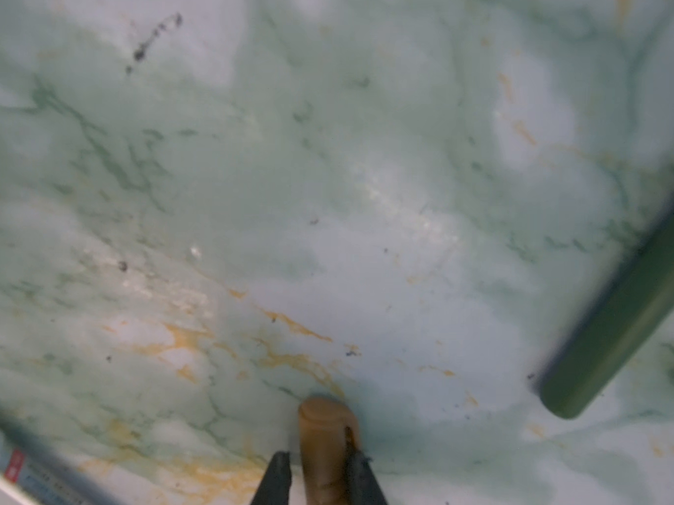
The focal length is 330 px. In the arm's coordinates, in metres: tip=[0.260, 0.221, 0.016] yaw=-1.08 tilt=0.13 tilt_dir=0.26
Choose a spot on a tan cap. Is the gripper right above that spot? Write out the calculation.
Tan cap: at (324, 485)
Where the gripper would land: (313, 468)
Gap right in the image ≈ 0.004 m
Gap up in the image ≈ -0.002 m
Image right, in the arm's axes = (cos(yaw), sin(yaw)) = (cos(-1.08), sin(-1.08)) = (0.471, -0.882)
Image up, in the arm's axes = (-sin(yaw), cos(yaw)) = (0.882, 0.471)
Move = gap right · image right + gap up · image up = 0.004 · (0.471, -0.882) + (-0.002) · (0.882, 0.471) = (0.000, -0.004) m
Target = tip + move = (0.260, 0.221) + (0.000, -0.004) = (0.260, 0.217) m
Distance to move = √(0.000² + (-0.004)²) = 0.004 m
Lined up (within 0.02 m)? 0.004 < 0.02, so yes
